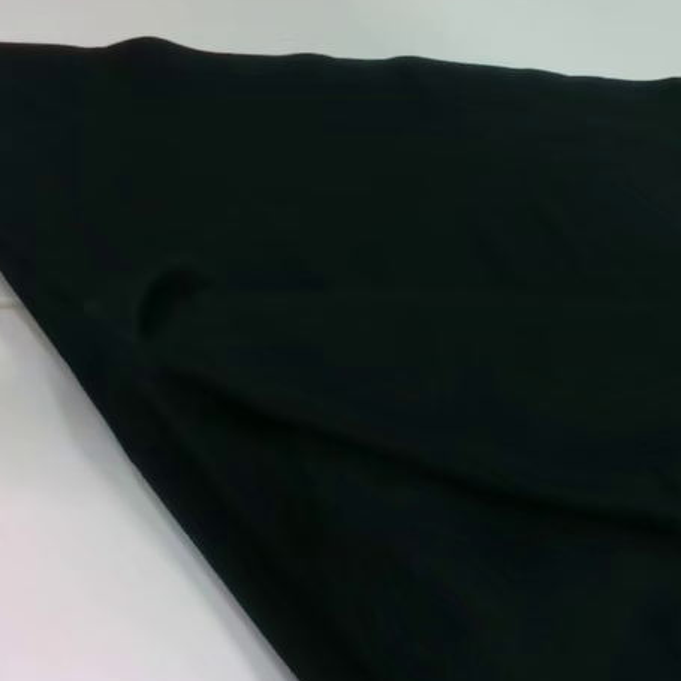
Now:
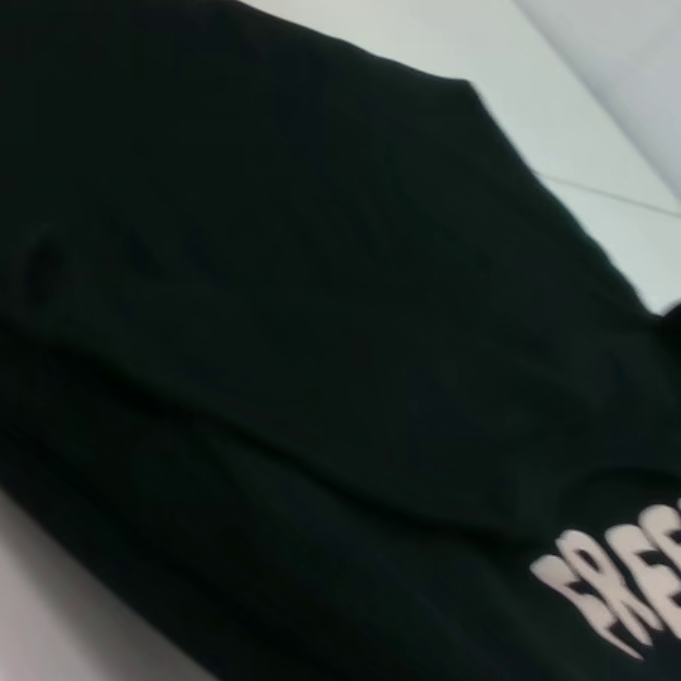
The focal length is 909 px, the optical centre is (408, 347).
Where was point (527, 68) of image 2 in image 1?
out of view
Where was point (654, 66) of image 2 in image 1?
out of view
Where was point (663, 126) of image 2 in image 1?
out of view
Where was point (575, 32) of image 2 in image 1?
out of view
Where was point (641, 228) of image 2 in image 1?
out of view
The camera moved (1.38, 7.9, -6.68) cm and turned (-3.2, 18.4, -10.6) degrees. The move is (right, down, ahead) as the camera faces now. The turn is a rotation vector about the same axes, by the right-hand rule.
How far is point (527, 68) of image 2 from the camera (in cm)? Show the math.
Match in image 1: out of view, so can't triangulate
Estimated depth ≈ 88.4 cm
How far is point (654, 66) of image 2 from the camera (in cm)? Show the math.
Match in image 1: out of view, so can't triangulate
Estimated depth ≈ 96.0 cm
